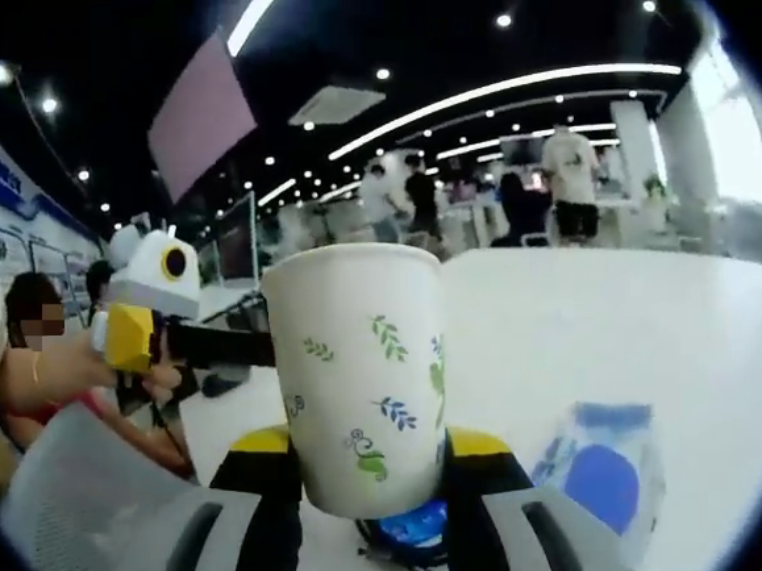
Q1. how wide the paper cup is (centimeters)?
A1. 5.2

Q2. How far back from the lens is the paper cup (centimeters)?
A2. 7.6

